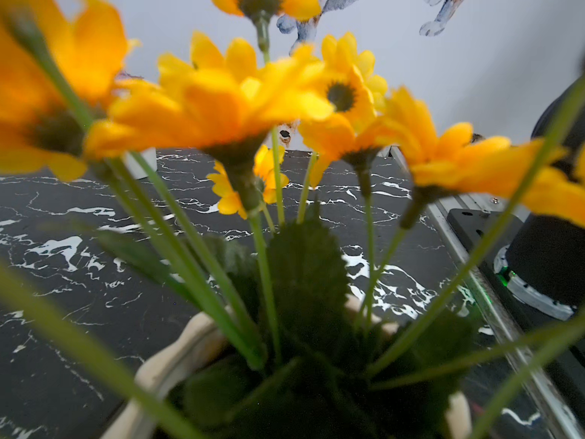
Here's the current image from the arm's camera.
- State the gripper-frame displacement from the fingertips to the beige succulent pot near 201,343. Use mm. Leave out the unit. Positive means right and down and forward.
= (-33, -10, 1)
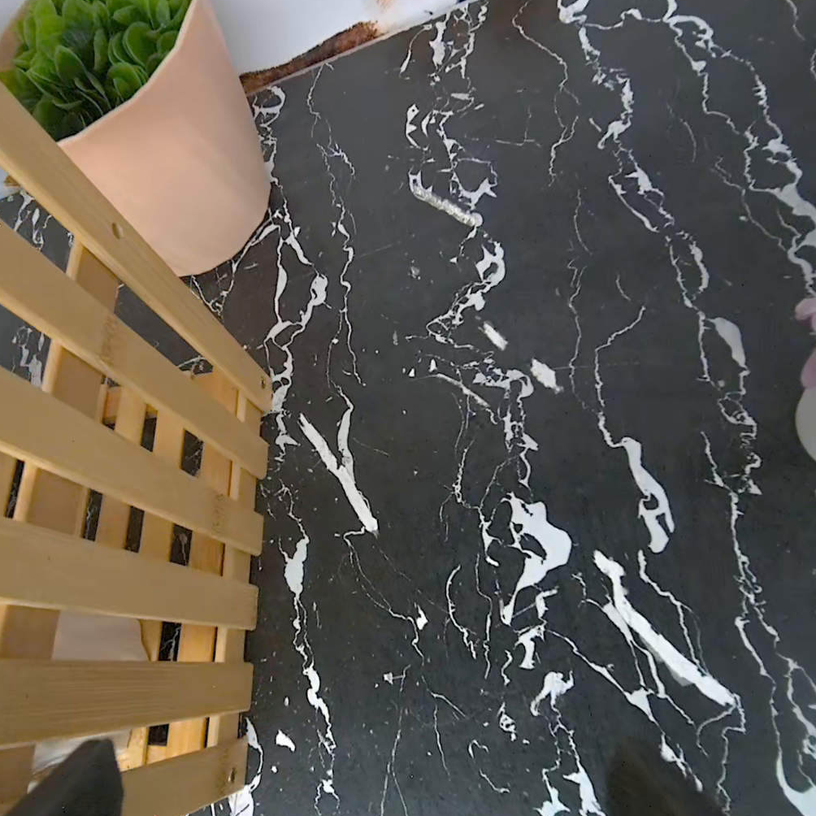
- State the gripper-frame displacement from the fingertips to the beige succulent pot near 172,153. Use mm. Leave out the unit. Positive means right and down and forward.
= (-104, -93, 261)
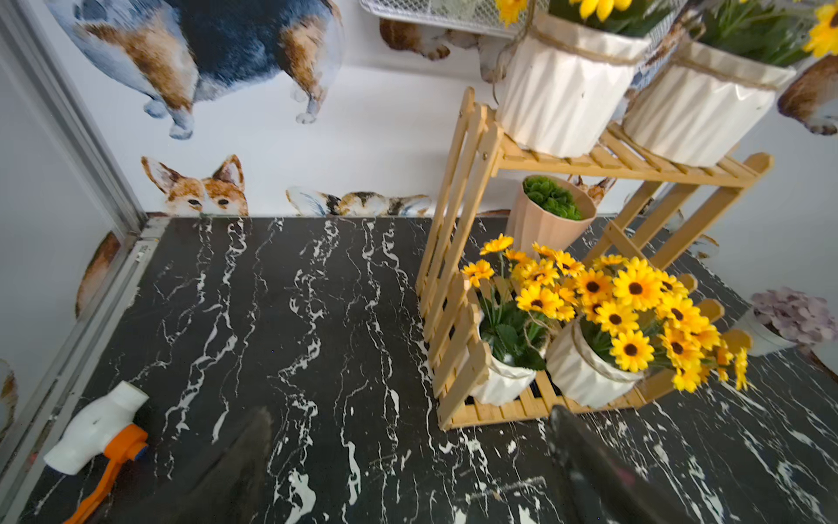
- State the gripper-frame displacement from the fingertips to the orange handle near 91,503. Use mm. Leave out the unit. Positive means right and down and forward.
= (-275, 205, 73)
